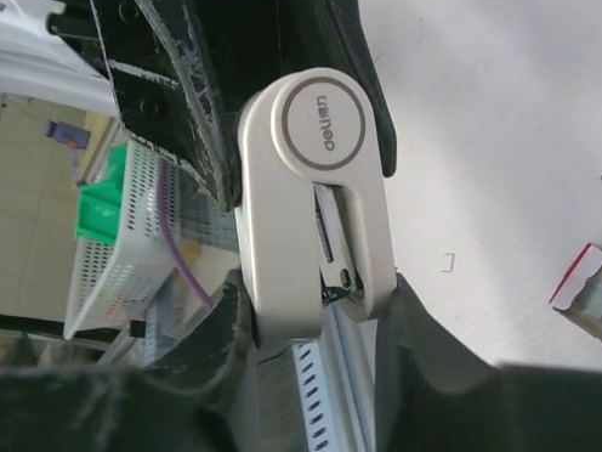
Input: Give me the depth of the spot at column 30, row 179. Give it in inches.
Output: It's roughly 102.3 in from the lens.
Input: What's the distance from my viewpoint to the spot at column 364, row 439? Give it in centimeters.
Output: 33.7 cm.
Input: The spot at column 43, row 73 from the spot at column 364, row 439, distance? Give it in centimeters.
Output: Estimated: 37.5 cm.
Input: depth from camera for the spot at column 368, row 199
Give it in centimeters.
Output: About 11.3 cm.
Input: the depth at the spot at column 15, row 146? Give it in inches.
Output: It's roughly 103.6 in from the lens.
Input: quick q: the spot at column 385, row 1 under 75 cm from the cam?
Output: yes
